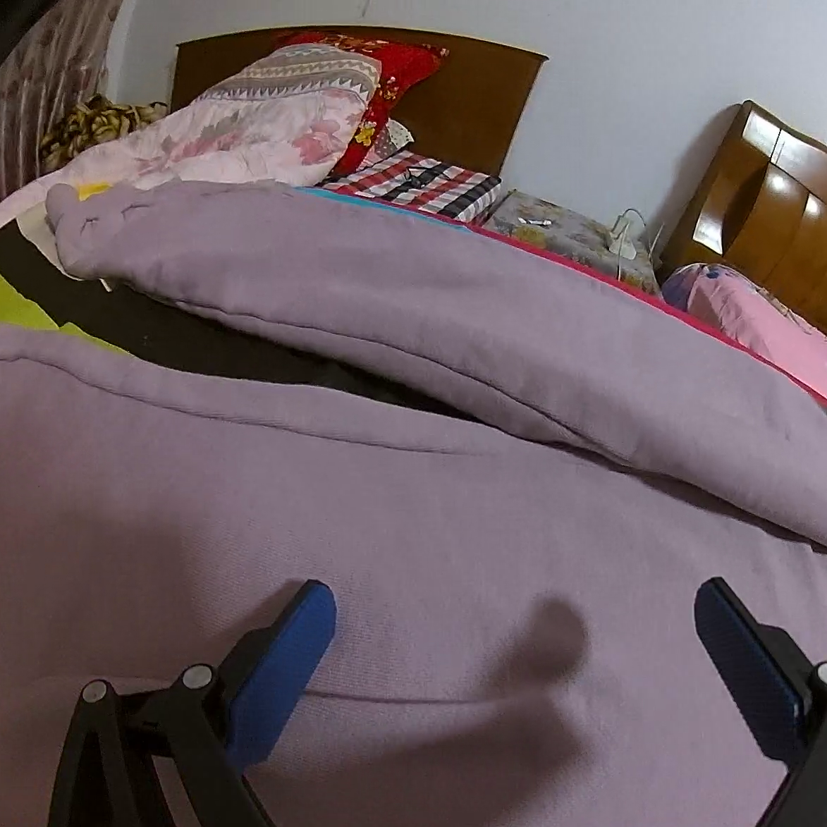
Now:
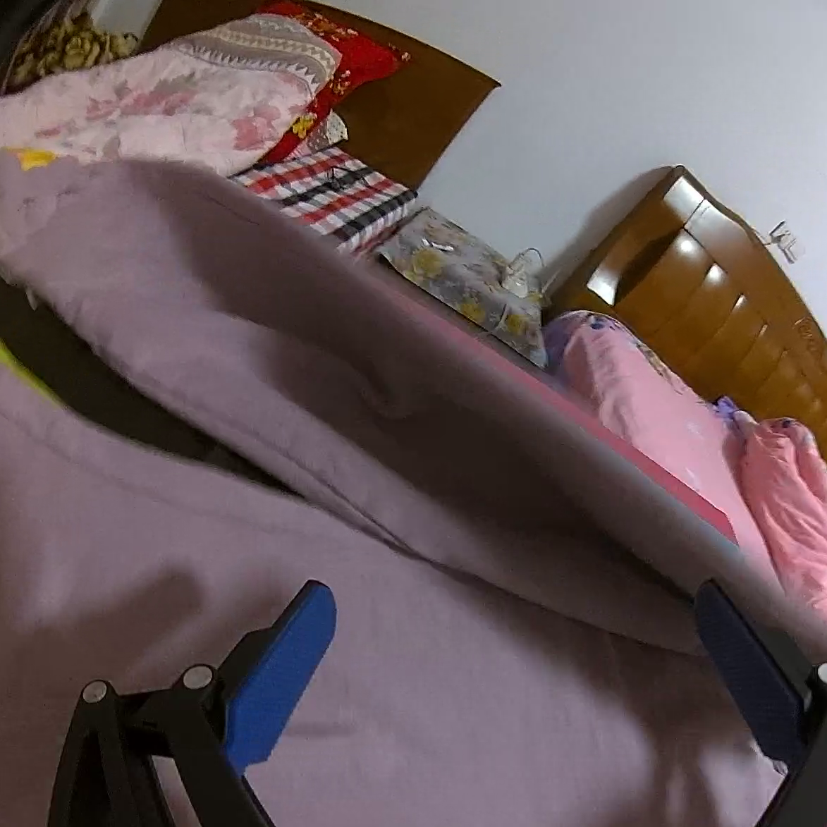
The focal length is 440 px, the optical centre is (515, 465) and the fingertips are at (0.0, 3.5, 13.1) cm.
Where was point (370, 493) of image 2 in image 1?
[528, 377]
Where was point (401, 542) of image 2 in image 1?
[576, 434]
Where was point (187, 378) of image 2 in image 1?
[288, 304]
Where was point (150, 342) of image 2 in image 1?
[241, 282]
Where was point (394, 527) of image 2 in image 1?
[564, 412]
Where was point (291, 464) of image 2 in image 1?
[424, 362]
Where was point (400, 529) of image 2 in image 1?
[571, 414]
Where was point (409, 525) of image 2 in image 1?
[582, 408]
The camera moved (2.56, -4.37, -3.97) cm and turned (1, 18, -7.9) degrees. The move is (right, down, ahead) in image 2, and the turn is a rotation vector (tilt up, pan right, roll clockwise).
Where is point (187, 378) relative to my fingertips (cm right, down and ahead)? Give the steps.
In image 1: (288, 304)
Lens distortion: too large to triangulate
Estimated depth ≈ 17.3 cm
Right of the camera ≈ -16.5 cm
Down from the camera ≈ -4.4 cm
From the fingertips = (right, down, depth) - fingertips = (-16.5, -4.4, 17.3) - (0.0, 3.5, 13.1) = (-16.5, -7.9, 4.2) cm
If I closed now, would that point be between the fingertips? no
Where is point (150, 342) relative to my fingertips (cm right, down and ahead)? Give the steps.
In image 1: (241, 282)
Lens distortion: too large to triangulate
Estimated depth ≈ 16.5 cm
Right of the camera ≈ -19.3 cm
Down from the camera ≈ -6.5 cm
From the fingertips = (right, down, depth) - fingertips = (-19.3, -6.5, 16.5) - (0.0, 3.5, 13.1) = (-19.3, -10.0, 3.4) cm
If I closed now, would that point be between the fingertips? no
